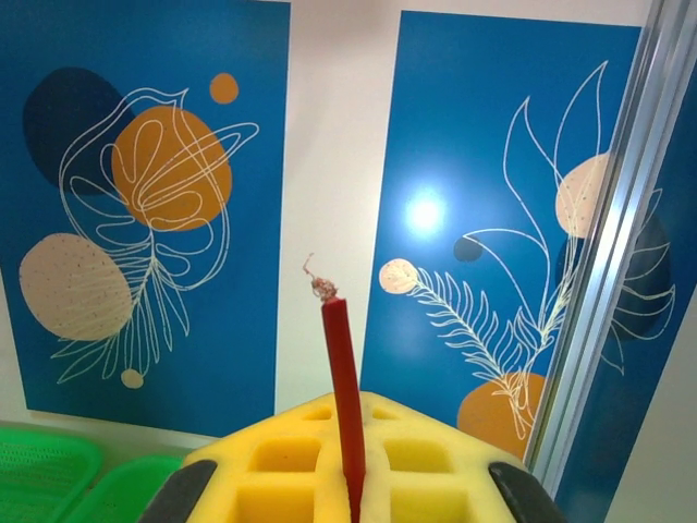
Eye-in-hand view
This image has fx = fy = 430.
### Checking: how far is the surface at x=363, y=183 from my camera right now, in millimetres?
Approximately 526 millimetres.

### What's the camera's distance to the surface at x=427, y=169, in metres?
About 0.513 metres from the camera.

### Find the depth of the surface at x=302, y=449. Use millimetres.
Somewhere near 73 millimetres.

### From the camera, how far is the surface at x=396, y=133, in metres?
Approximately 0.504 metres.

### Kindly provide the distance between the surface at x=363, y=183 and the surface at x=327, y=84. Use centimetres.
That's roughly 12.2 centimetres.

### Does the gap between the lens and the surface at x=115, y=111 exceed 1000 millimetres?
no

